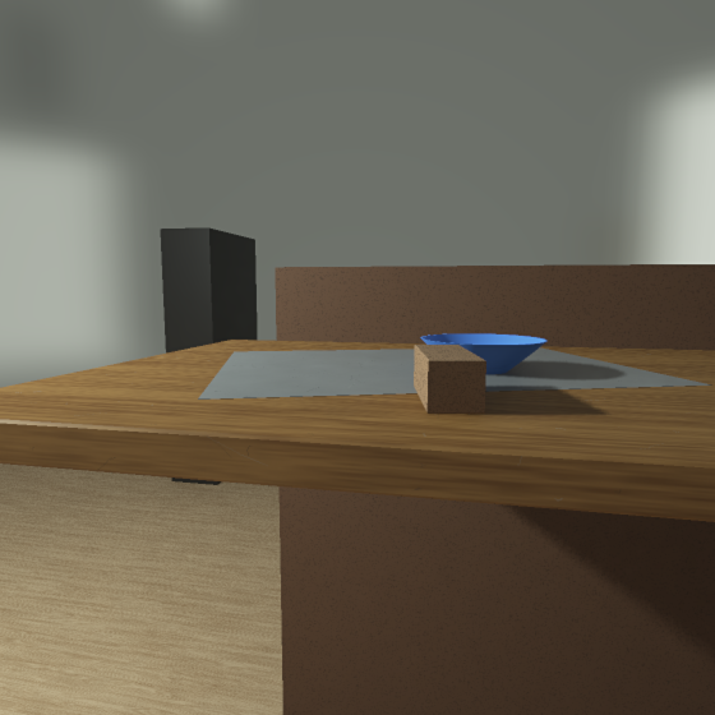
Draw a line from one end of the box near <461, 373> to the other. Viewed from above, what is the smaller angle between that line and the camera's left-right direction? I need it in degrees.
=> 89°
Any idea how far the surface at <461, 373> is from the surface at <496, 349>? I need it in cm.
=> 14.5 cm
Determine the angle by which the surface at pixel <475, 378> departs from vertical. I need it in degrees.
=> 0°
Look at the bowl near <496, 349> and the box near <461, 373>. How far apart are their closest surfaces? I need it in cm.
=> 3.9 cm
